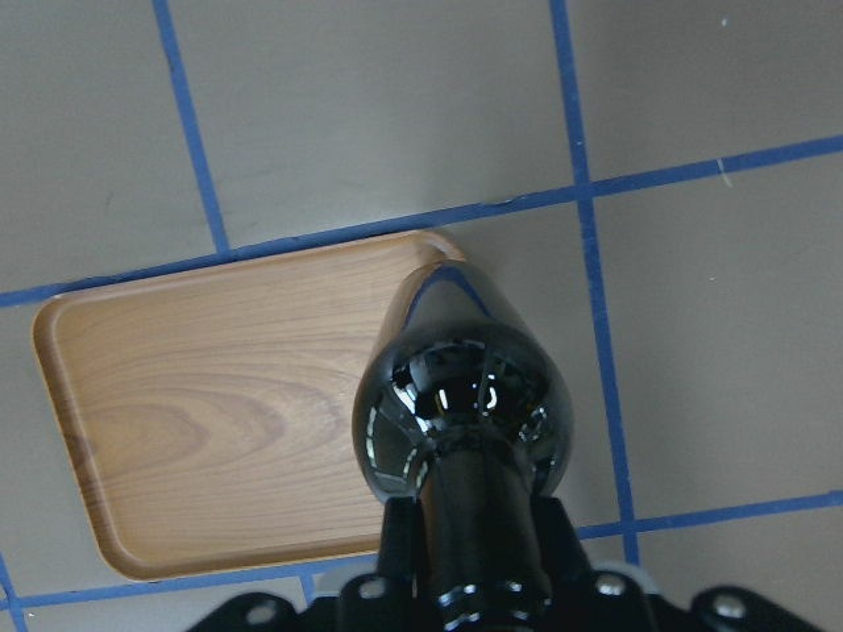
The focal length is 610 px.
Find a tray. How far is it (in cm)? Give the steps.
Pixel: (203, 385)
Endpoints: (240, 262), (294, 561)
Apparent size = √((294 - 240)² + (561 - 262)²) = 304 px
Real size ≈ 22.8 cm
Depth = focal length × real size / apparent size = 610 × 22.8 / 304 = 45.8 cm
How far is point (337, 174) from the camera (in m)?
0.400
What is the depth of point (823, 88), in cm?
37.1
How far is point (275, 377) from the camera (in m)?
0.430
